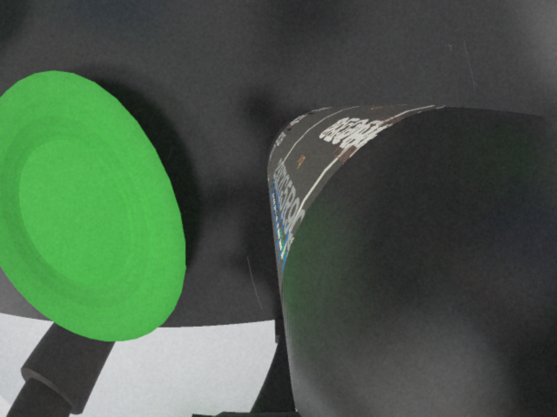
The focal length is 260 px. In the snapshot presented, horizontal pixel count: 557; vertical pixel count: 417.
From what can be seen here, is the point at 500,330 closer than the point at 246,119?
Yes

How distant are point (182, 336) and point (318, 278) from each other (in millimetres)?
1259

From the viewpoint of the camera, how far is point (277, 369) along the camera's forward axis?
10.8cm

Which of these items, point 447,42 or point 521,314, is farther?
point 447,42

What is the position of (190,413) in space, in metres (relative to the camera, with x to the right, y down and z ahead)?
(-0.598, 1.394, 1.342)

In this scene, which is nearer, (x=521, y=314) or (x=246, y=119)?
(x=521, y=314)

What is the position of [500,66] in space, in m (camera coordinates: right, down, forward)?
(0.134, -0.086, 0.102)

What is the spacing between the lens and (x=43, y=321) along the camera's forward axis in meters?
1.018

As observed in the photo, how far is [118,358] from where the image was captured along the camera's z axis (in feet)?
3.649

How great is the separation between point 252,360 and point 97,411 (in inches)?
69.42

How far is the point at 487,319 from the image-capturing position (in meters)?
0.010

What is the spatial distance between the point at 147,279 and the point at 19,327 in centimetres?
207.8

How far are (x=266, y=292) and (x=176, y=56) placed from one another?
5.06 inches

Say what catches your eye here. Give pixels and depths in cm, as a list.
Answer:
- plate [86,210]: 11.4 cm
- bottle [418,261]: 1.4 cm

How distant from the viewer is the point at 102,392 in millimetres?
1268

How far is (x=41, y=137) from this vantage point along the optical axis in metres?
0.096

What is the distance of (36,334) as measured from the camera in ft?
3.488

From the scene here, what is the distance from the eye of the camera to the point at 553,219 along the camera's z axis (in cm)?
0.9
